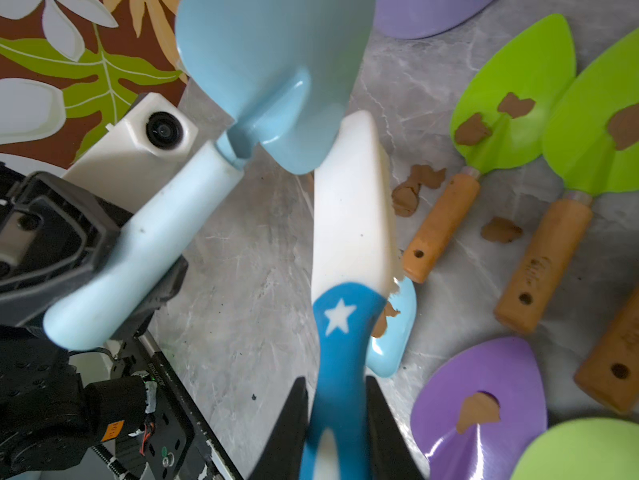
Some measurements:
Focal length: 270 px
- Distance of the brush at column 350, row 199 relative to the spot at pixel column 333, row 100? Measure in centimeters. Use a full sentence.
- The brush at column 350, row 199 lies at a distance from the spot at pixel column 333, row 100 of about 3.8 cm.
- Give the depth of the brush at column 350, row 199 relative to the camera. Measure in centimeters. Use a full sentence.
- The distance between the camera and the brush at column 350, row 199 comes out to 10.9 cm.
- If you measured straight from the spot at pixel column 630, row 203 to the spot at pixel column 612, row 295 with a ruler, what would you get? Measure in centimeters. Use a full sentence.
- Going straight from the spot at pixel column 630, row 203 to the spot at pixel column 612, row 295 covers 5.4 cm.
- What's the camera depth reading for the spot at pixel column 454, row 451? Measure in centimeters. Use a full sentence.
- The distance between the camera and the spot at pixel column 454, row 451 comes out to 17.6 cm.
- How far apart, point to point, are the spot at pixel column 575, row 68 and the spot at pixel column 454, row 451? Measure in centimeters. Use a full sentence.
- The direct distance between the spot at pixel column 575, row 68 and the spot at pixel column 454, row 451 works out to 25.3 cm.
